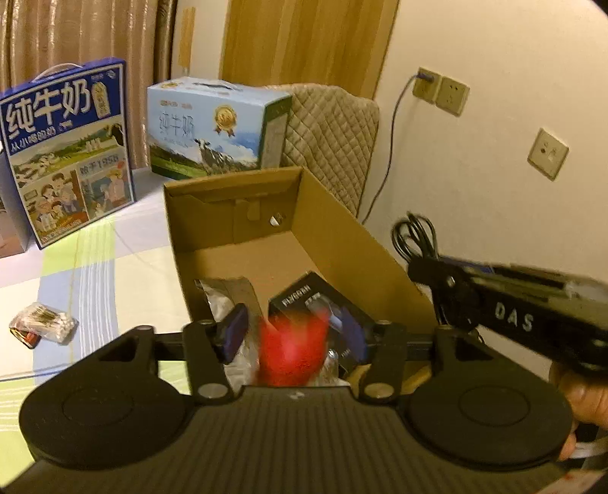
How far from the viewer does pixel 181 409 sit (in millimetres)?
50

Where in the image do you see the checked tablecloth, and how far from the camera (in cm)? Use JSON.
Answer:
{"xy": [95, 274], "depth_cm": 35.7}

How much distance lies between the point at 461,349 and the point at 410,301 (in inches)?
8.41

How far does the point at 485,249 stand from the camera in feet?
2.056

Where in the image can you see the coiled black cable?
(416, 236)

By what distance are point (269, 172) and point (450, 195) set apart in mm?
544

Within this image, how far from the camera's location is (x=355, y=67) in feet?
2.305

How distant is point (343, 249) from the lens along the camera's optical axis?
0.376m

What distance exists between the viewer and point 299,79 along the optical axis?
0.651m

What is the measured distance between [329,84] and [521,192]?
0.580 m

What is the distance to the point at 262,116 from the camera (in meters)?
0.429

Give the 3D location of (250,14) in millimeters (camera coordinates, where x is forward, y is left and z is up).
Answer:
(475, 102, 503)

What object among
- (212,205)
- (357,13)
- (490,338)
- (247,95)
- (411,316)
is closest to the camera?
(411,316)

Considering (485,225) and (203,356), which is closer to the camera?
(203,356)

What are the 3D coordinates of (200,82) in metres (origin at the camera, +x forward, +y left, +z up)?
(0.500, 0.199, 0.329)

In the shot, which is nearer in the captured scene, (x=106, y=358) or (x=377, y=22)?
(x=106, y=358)

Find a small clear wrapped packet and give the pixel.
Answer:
(44, 329)

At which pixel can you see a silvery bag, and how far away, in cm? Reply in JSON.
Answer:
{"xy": [220, 293], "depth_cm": 32.0}

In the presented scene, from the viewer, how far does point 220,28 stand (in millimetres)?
495

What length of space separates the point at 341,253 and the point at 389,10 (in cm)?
76.6

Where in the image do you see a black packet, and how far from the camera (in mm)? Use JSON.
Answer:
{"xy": [304, 300], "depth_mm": 341}

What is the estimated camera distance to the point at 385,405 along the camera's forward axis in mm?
56

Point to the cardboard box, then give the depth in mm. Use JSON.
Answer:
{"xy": [342, 236], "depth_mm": 373}
